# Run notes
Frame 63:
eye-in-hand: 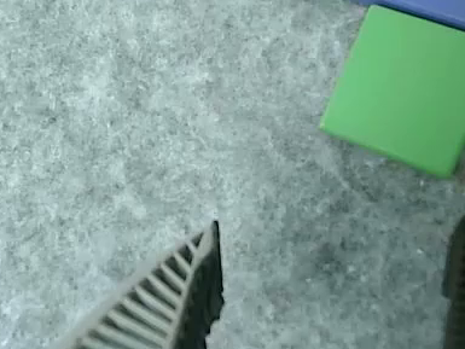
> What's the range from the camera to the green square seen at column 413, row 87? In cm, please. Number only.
12.0
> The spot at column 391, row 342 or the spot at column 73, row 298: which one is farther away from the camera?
spot at column 73, row 298
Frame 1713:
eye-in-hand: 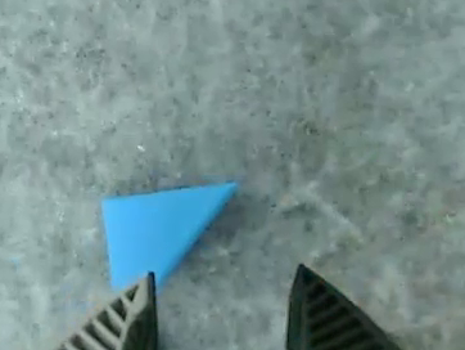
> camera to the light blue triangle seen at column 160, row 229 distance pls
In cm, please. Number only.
13.8
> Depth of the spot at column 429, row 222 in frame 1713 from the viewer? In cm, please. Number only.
15.5
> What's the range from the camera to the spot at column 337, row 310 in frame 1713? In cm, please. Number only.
11.3
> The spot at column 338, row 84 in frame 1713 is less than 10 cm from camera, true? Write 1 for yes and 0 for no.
0
